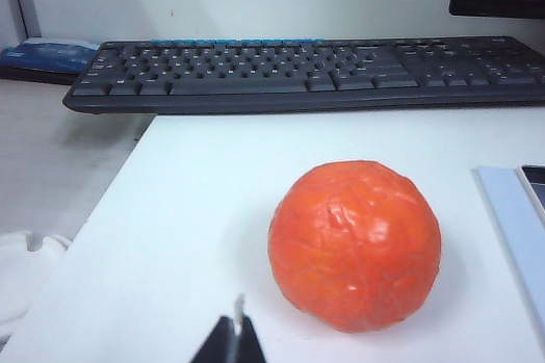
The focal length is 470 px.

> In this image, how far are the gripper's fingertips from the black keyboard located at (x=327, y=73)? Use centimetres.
about 33.3cm
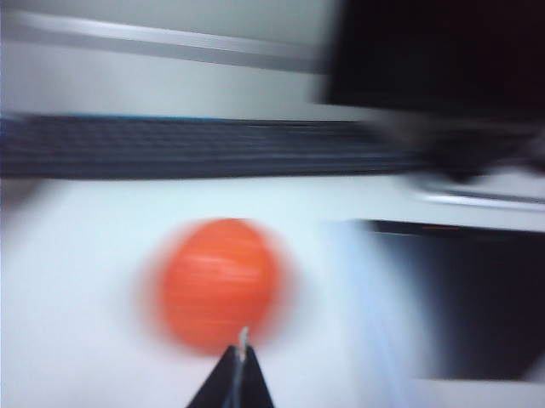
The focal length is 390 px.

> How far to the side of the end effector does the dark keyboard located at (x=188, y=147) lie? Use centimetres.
left 8.8cm
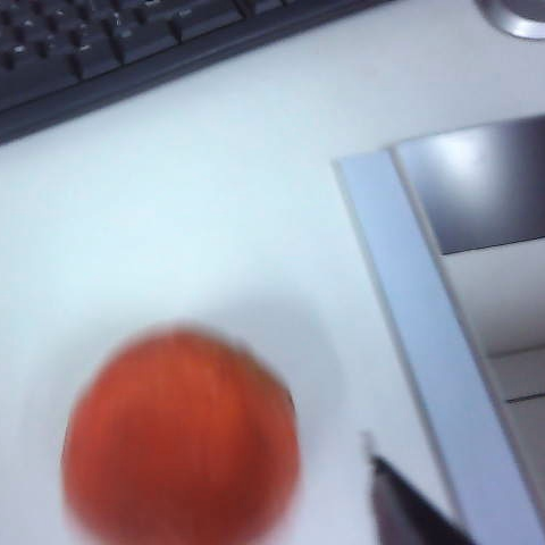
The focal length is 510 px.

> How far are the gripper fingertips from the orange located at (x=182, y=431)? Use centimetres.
about 4.7cm
